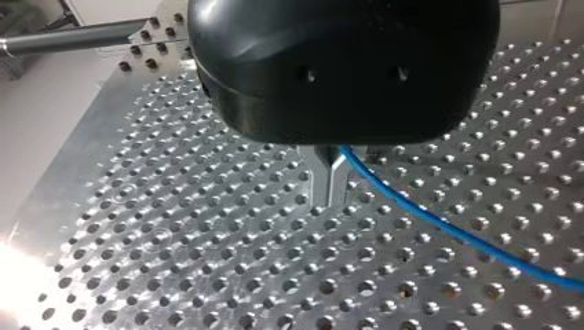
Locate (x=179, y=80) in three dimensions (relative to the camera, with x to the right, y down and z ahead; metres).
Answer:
(-0.108, -0.090, 0.387)

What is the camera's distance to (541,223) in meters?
0.223

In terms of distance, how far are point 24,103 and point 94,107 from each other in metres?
1.803

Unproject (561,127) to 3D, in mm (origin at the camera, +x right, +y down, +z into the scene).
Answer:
(167, -32, 265)

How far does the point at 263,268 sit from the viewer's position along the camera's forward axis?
23.6cm

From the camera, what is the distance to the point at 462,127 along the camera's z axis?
27.8cm

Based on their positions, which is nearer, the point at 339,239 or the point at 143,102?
the point at 339,239

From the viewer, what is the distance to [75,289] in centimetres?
25.1

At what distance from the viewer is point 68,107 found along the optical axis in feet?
5.749

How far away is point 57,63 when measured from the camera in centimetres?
202.2

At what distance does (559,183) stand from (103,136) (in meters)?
0.330

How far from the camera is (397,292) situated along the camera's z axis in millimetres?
213

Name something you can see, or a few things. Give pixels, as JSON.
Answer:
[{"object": "blue cable", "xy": [441, 223]}]

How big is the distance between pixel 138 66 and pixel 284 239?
27.2 centimetres

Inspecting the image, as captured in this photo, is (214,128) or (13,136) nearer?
(214,128)

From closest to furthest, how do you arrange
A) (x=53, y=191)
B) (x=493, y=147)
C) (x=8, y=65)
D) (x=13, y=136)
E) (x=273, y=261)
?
(x=273, y=261) → (x=493, y=147) → (x=53, y=191) → (x=13, y=136) → (x=8, y=65)

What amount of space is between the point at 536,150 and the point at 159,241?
0.788 feet

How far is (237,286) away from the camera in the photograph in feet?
0.760
